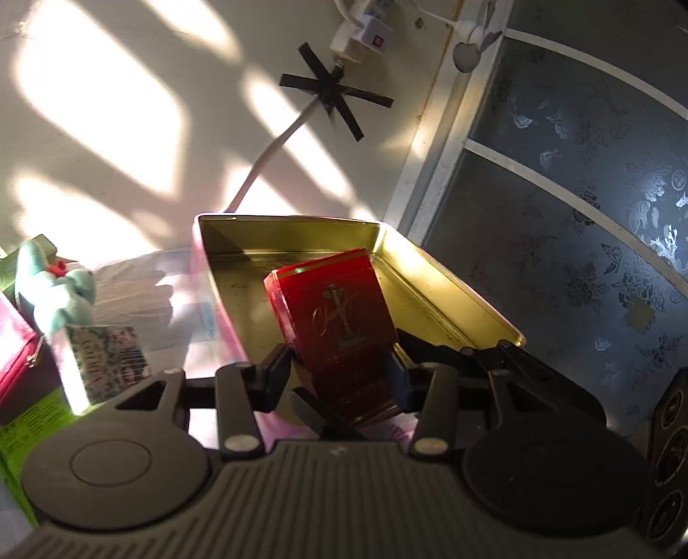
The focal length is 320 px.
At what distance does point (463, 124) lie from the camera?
56.1 cm

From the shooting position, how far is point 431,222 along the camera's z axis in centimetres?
66.7

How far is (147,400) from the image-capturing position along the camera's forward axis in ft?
0.251

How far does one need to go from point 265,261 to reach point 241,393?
0.359 metres

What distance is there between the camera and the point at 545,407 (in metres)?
0.068

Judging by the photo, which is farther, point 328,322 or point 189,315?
point 189,315

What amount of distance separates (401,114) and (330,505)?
2.040 feet

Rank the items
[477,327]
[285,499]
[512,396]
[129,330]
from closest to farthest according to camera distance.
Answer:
1. [285,499]
2. [512,396]
3. [129,330]
4. [477,327]

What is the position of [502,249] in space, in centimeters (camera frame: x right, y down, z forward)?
(32.5, -5.2, 56.5)

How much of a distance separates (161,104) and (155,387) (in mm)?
344

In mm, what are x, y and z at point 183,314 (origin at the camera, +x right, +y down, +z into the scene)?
(-155, 39, 301)

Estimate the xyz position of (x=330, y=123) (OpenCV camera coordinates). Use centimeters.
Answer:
(-0.8, -23.9, 46.2)

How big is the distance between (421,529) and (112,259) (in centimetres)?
43.1

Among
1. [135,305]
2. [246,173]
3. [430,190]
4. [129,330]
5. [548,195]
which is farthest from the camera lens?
[430,190]

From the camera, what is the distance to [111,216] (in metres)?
0.324

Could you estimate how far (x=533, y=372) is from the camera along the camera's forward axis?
13.9 centimetres

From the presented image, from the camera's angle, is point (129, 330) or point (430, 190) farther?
point (430, 190)

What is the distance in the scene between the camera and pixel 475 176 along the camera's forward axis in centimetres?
58.0

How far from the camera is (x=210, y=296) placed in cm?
24.7

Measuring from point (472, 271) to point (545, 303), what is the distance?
17.1 centimetres

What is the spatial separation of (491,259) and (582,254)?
0.190m

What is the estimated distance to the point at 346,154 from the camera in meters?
0.522

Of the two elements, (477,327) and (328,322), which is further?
(477,327)
